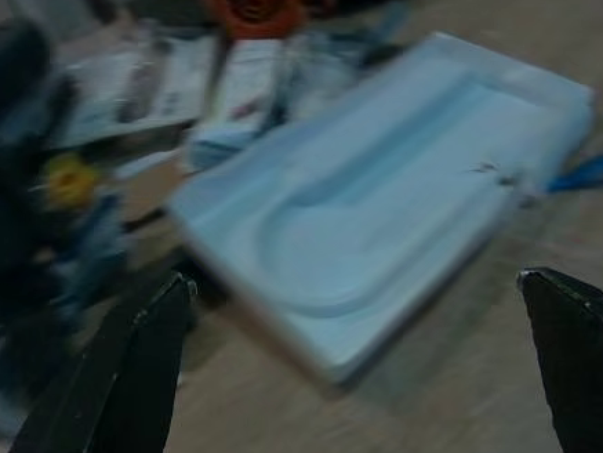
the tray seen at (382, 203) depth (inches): 10
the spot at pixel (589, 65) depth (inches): 13
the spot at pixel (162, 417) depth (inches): 3
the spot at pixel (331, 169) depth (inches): 10
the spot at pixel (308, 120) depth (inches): 11
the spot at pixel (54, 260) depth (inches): 10
